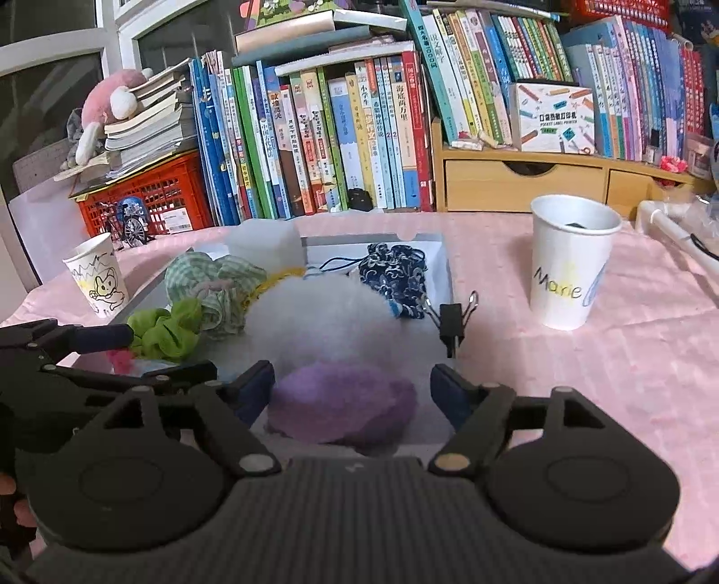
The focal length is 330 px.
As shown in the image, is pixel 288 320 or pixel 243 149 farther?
pixel 243 149

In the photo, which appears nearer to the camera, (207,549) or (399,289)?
(207,549)

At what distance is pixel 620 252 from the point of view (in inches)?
11.69

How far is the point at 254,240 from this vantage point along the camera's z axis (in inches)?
11.96

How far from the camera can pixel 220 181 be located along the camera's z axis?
0.499 m

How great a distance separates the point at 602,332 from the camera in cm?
21.2

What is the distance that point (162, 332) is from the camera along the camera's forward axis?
0.701ft

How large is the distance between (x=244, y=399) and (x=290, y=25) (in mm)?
517

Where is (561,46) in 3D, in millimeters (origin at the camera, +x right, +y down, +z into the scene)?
(305, -355, 327)

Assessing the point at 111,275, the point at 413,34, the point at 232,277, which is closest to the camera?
the point at 232,277

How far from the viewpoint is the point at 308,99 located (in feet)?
1.423

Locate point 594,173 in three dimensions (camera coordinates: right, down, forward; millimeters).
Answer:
(329, -155, 356)

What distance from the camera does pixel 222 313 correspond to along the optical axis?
0.249 meters

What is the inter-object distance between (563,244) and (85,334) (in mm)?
336

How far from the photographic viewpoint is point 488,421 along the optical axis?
0.072 m

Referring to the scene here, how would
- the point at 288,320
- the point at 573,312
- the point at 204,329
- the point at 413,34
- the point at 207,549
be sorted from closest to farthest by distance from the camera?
the point at 207,549
the point at 288,320
the point at 573,312
the point at 204,329
the point at 413,34

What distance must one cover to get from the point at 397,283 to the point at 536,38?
0.433 meters

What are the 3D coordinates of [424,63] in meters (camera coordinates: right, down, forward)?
(0.095, -0.308, 0.383)

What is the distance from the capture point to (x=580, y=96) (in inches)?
12.56

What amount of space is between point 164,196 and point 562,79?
2.201 feet

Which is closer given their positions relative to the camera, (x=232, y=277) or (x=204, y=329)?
(x=204, y=329)

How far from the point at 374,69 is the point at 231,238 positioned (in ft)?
1.000

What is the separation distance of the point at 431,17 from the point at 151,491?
0.549m
